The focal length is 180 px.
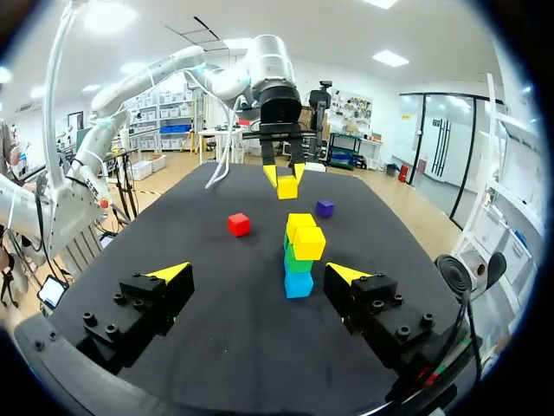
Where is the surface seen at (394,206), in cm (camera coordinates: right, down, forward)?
(194.9, 7.9, 226.1)

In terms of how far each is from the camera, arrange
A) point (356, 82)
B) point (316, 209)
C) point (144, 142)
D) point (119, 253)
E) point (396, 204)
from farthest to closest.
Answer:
point (144, 142) > point (356, 82) > point (396, 204) > point (316, 209) > point (119, 253)

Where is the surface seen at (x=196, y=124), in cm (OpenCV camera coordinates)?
(-163.8, -186.0, 392.9)

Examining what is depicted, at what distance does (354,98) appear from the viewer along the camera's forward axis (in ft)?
12.004

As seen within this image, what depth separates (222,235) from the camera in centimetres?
33.1

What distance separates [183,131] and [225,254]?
4.564 m

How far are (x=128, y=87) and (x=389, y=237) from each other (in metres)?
0.938

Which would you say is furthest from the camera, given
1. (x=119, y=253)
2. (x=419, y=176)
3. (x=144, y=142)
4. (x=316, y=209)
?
(x=144, y=142)

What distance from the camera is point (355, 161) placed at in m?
3.963

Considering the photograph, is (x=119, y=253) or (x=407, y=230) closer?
(x=119, y=253)

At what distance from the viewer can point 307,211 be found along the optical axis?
1.420 feet

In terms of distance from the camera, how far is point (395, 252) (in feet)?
0.977

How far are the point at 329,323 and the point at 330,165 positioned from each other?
4037 mm

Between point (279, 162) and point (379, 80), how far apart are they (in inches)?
142.92

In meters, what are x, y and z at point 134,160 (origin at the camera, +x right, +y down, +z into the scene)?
(-2.819, -0.881, 3.164)

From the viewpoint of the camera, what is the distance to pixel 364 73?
10.800 feet

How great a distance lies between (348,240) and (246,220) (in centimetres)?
20.7

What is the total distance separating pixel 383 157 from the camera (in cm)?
414.4

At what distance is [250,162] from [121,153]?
2.728 metres

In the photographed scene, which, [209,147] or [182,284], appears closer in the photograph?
[182,284]

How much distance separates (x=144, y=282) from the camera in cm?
6.3

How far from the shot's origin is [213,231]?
1.105 feet

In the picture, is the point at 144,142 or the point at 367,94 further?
the point at 144,142
